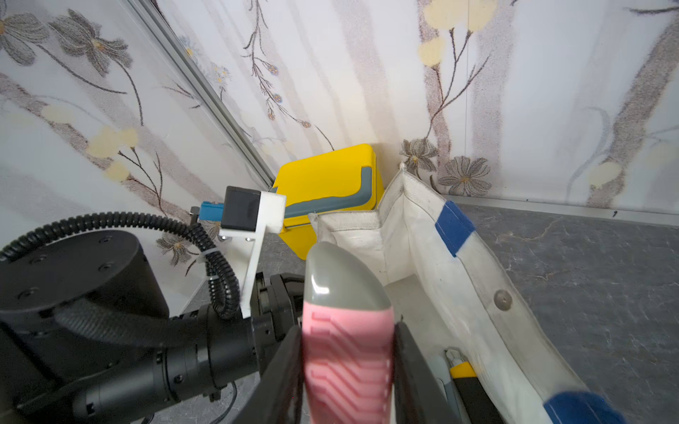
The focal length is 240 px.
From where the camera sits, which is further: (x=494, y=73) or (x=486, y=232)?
(x=486, y=232)

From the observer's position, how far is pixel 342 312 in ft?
0.257

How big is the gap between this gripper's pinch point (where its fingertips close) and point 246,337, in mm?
115

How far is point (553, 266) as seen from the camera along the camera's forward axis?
372 mm

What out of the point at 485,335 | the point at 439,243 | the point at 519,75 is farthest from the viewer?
the point at 519,75

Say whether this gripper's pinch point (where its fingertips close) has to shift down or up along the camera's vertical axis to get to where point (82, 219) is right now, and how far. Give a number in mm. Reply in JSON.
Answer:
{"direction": "up", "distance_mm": 43}

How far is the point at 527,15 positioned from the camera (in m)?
0.298

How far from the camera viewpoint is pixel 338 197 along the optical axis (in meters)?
0.401

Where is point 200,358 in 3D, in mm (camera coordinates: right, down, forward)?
(-99, 98, 164)

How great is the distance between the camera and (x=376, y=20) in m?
0.370

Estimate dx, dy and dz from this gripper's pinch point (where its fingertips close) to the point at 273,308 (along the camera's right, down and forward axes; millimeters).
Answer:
(-50, 17, 73)

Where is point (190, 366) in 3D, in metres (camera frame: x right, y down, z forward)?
(-0.105, 0.102, 0.163)

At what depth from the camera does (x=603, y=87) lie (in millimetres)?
313

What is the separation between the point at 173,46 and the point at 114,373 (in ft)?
2.009

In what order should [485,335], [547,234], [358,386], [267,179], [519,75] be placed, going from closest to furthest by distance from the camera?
[358,386] → [485,335] → [519,75] → [547,234] → [267,179]

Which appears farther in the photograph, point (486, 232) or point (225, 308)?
point (486, 232)

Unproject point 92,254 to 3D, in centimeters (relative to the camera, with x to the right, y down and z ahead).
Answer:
(-13.8, 2.5, 13.1)

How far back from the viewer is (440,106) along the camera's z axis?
41.9cm

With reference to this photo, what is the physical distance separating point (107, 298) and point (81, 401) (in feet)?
0.259

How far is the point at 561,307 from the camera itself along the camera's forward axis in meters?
0.338

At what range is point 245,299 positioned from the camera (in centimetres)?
18.0

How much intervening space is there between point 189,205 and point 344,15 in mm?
551

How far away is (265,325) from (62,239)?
12.8cm

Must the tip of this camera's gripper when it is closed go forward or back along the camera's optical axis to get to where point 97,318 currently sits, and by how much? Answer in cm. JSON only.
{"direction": "forward", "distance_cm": 2.0}

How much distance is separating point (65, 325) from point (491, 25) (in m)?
0.476

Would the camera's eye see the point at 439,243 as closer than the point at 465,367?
Yes

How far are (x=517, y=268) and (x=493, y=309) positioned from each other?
0.871 feet
